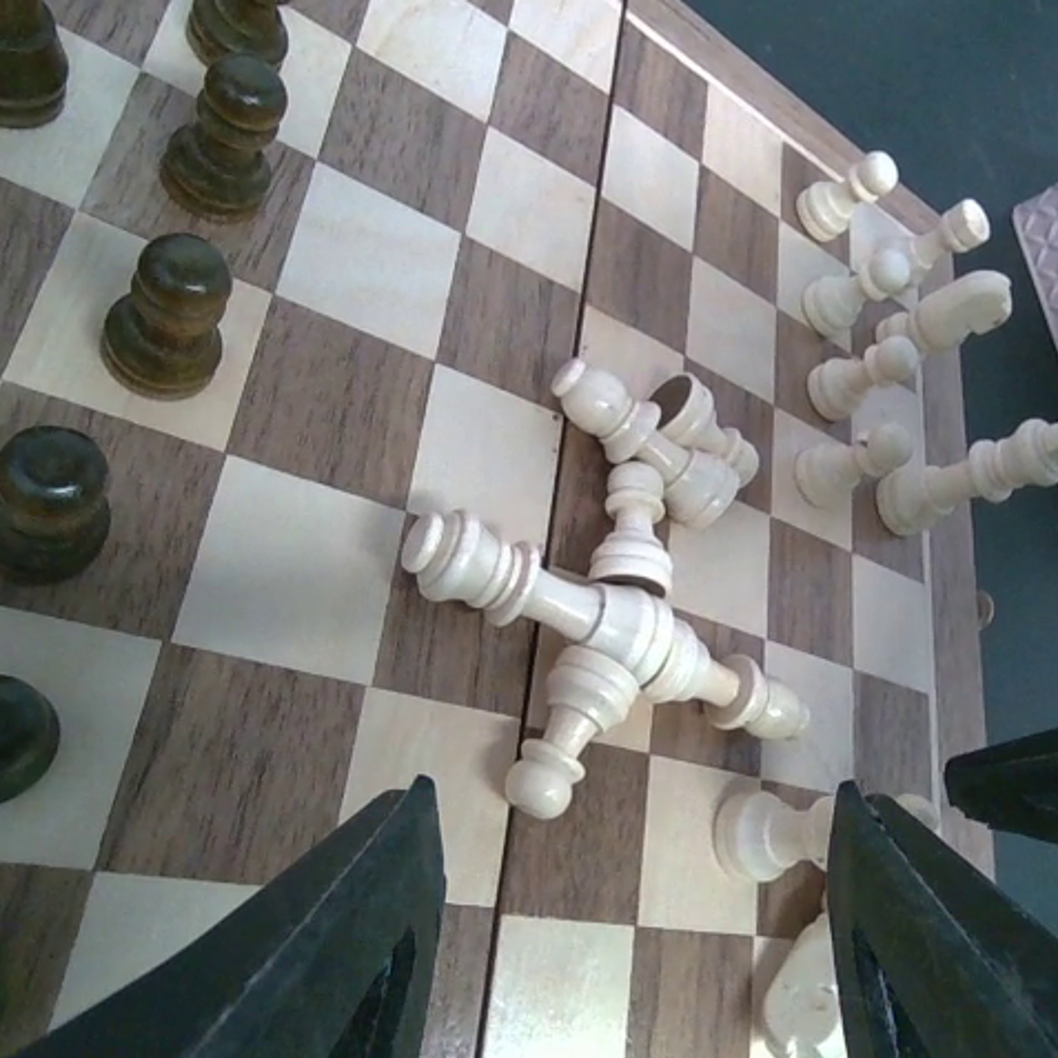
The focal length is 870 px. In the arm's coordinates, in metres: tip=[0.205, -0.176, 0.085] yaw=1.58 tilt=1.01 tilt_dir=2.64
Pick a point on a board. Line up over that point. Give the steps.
Board: pixel (524, 187)
Where the gripper would land: (425, 852)
Offset right in the picture ≈ 0.006 m
Offset up in the picture ≈ 0.135 m
Picture right, in the arm's axes = (cos(yaw), sin(yaw)) = (cos(1.58), sin(1.58)) = (-0.009, 1.000)
Picture up, in the arm's axes = (-sin(yaw), cos(yaw)) = (-1.000, -0.009)
Move = offset right × picture right + offset up × picture up = 0.006 × (-0.009, 1.000) + 0.135 × (-1.000, -0.009) = (-0.135, 0.005) m
New position = tip + move = (0.205, -0.176) + (-0.135, 0.005) = (0.070, -0.171) m
Length of the move = √((-0.135)² + 0.005²) = 0.135 m
Lined up to begin with (within 0.02 m)? 0.135 ≥ 0.02, so no
